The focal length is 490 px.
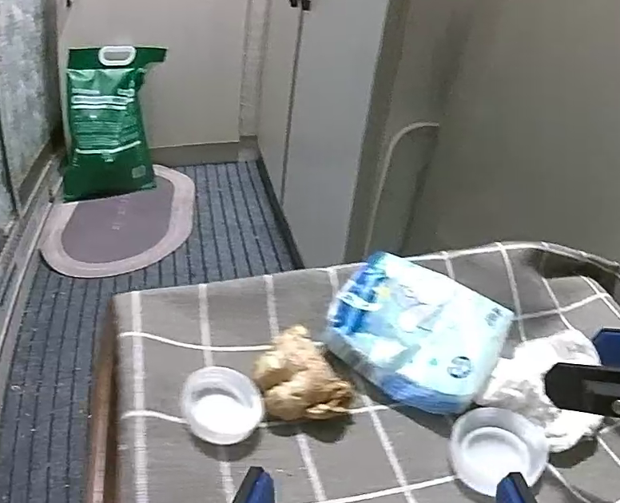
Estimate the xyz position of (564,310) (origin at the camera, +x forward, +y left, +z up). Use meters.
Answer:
(0.256, -0.147, -0.030)

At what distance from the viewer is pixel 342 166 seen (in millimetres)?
692

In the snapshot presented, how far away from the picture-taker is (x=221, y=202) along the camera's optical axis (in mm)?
1302

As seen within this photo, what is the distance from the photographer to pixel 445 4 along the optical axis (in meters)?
0.499

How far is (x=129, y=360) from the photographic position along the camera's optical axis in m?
0.188

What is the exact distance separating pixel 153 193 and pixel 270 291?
3.875 ft

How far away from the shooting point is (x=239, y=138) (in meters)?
1.491

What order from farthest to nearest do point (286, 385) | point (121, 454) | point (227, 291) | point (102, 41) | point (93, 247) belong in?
1. point (102, 41)
2. point (93, 247)
3. point (227, 291)
4. point (286, 385)
5. point (121, 454)

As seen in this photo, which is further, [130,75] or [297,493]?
[130,75]

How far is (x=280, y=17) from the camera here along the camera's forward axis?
1128 mm

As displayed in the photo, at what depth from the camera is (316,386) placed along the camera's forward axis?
189 millimetres

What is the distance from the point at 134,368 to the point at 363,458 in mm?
98

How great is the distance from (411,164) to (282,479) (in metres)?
0.498

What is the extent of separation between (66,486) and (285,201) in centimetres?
73.7

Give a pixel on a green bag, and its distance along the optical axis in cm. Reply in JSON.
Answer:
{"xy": [107, 122], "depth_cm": 122.5}

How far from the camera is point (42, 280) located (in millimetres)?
980

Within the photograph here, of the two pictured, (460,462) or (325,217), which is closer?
(460,462)

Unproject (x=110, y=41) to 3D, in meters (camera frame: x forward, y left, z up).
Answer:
(1.205, 0.562, 0.604)
